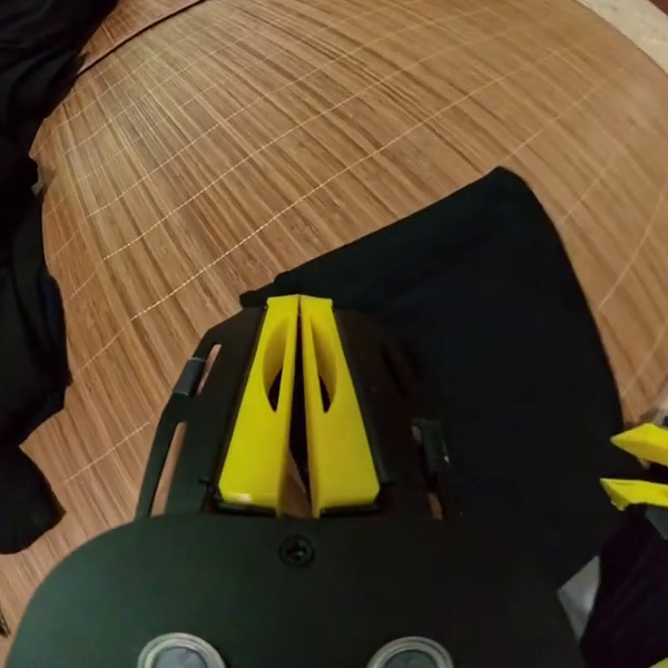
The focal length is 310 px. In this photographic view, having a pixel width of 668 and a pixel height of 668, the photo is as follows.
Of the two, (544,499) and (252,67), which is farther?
(252,67)

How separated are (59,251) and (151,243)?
0.325 feet

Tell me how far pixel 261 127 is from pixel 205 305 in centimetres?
14.2

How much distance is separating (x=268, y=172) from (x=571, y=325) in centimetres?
21.1

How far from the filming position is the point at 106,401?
0.563 ft

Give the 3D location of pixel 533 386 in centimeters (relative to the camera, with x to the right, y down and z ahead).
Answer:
(10.4, 2.9, 14.6)

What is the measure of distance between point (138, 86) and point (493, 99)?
33.9cm

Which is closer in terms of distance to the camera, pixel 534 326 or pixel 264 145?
pixel 534 326

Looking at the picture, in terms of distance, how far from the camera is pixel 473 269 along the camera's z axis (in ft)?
0.490

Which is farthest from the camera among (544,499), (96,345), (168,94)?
(168,94)

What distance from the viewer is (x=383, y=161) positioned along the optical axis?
0.634 feet

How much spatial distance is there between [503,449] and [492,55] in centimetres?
34.2

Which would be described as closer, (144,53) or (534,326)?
(534,326)

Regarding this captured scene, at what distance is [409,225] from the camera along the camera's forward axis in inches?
5.98

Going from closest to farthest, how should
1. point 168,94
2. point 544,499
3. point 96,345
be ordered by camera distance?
point 544,499 → point 96,345 → point 168,94

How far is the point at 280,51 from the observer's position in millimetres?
215

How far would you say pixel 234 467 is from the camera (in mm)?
66

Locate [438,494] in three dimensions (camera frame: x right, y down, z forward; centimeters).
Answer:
(2.5, 3.8, 6.7)

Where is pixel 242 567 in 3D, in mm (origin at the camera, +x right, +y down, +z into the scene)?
(-14, 41, 45)

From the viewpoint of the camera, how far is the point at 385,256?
0.148 m

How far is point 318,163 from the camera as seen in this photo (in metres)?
0.194

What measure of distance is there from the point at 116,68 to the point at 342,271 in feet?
1.237

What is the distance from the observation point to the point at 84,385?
17.3 cm
